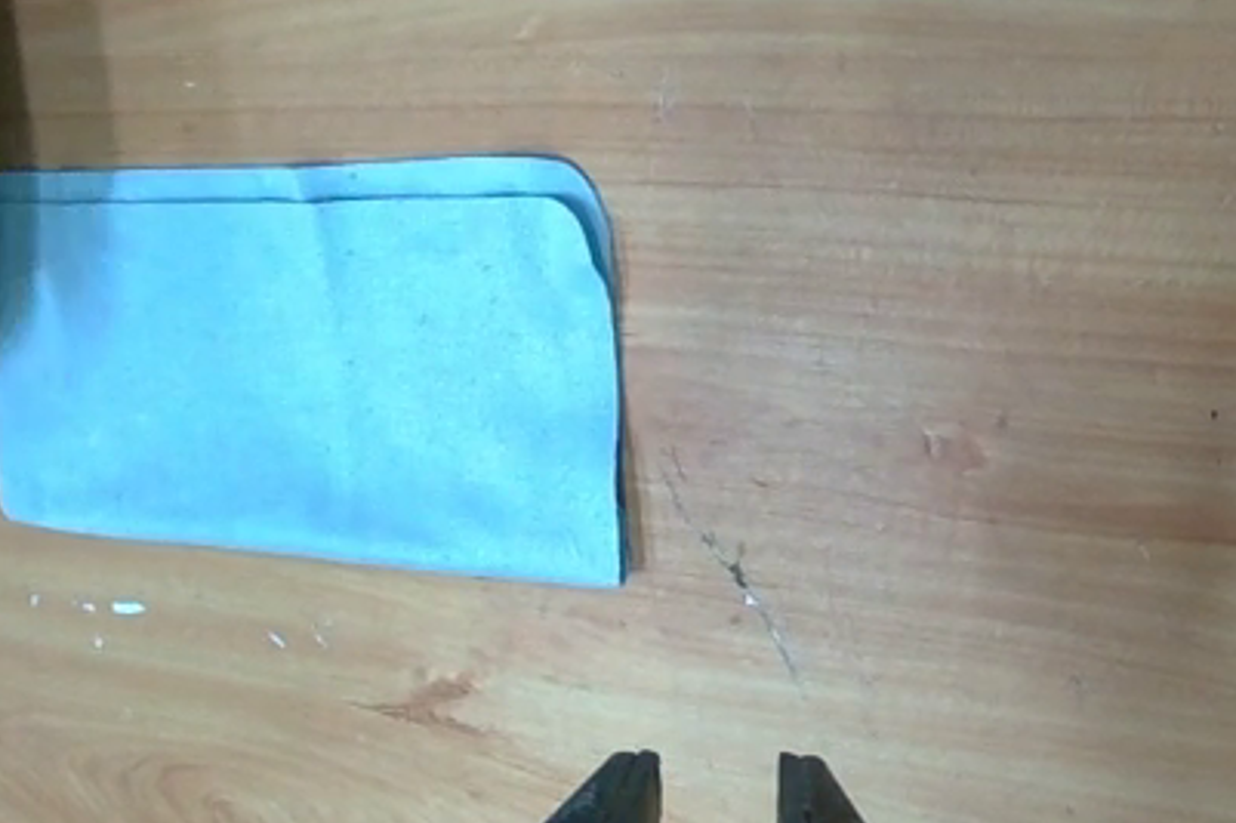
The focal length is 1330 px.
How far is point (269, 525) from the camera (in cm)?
24.7
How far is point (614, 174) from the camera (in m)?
0.203
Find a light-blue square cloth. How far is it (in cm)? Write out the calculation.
Position in the image: (303, 343)
Endpoints: (300, 167), (306, 552)
Apparent span = sqrt((306 - 300)^2 + (552 - 167)^2) = 385 px
Actual span: about 6.8 cm
Distance from the camera = focal length * actual span / apparent span = 1330 * 6.8 / 385 = 23.5 cm
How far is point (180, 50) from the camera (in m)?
0.224
